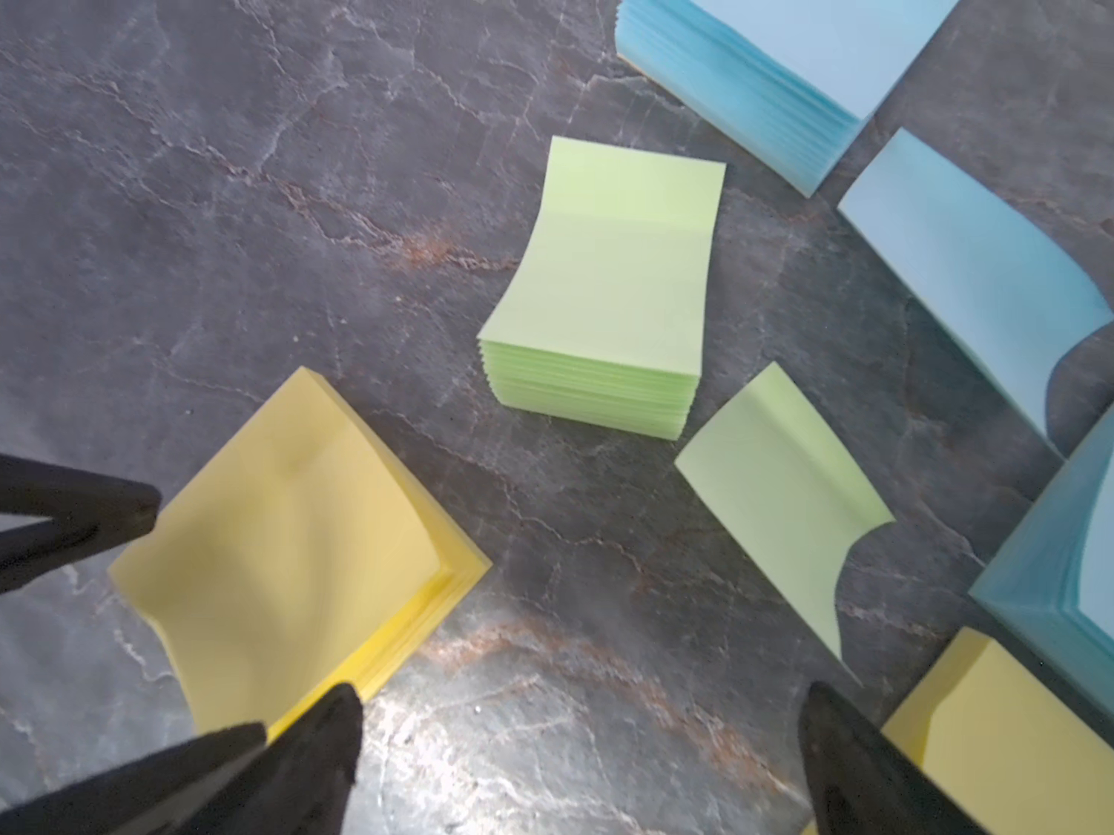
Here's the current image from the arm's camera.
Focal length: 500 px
Question: Would the claim 'the curled yellow page at (983,727) sits to the left of the thin green page at (771,471) from the camera's view' be a mistake?
Answer: yes

Question: Suppose someone at the camera is told the blue page at (1018,304) is leftward of the thin green page at (771,471). Were they told the truth?
Answer: no

